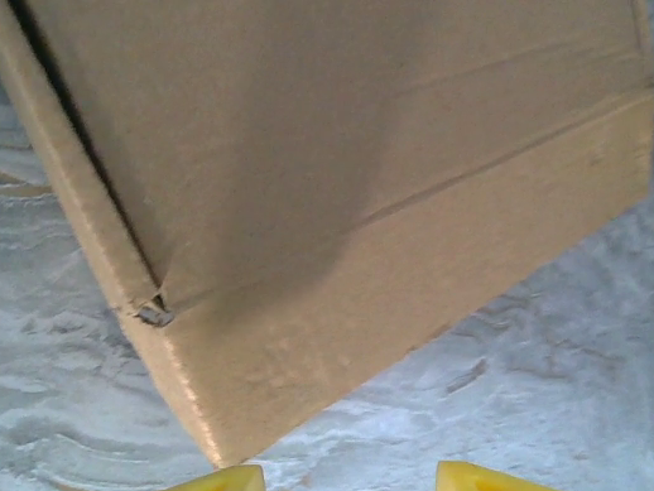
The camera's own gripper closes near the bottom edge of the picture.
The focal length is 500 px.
(1) What is the fingertip distance to the box at (347, 165)? Use a full sentence.
Solution: The box at (347, 165) is located 7.0 centimeters from the end effector's fingertips.
